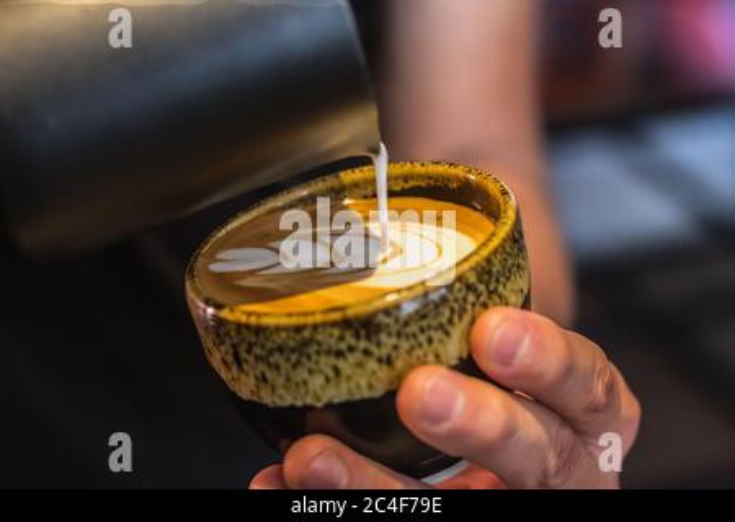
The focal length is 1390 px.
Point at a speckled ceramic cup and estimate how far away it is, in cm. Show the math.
Pixel: (366, 333)
Opposite edges: (242, 411), (516, 212)
Apparent size = √((516 − 242)² + (411 − 212)²) = 339 px
Physical size ≈ 9.8 cm
Distance = focal length × physical size / apparent size = 1390 × 9.8 / 339 = 40.2 cm
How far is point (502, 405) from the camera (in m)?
0.43
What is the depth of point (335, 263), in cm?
45.5
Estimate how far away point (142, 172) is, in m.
0.42
